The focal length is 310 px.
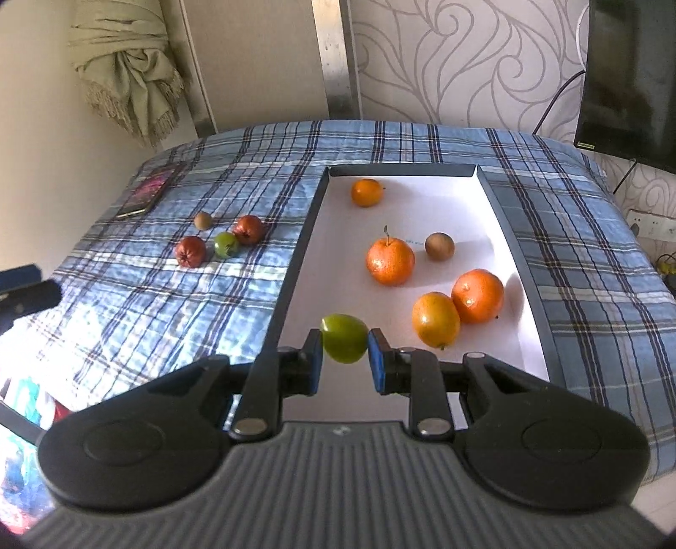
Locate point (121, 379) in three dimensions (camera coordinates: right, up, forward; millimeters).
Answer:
(-192, -104, 207)

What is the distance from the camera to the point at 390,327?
0.228 m

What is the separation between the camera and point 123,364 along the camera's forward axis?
0.218m

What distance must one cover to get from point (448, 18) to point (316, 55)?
0.273 m

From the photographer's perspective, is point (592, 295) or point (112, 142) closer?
point (592, 295)

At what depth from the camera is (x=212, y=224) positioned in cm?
37.1

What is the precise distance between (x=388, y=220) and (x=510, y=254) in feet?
0.442

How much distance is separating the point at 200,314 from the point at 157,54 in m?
0.599

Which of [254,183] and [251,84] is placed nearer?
[254,183]

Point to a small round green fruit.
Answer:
(344,338)

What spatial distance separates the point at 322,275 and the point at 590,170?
1.663ft

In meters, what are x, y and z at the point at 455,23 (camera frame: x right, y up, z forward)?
(0.217, 0.458, 0.450)

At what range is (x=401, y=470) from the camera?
4.4cm

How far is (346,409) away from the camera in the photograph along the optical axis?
0.187 meters

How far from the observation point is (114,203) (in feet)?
1.593

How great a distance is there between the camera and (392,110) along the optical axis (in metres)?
0.622

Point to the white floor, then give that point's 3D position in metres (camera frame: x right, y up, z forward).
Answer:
[327,276], at (-0.014, -0.015, 0.275)

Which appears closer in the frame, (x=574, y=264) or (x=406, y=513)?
(x=406, y=513)

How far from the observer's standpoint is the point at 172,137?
2.127 feet
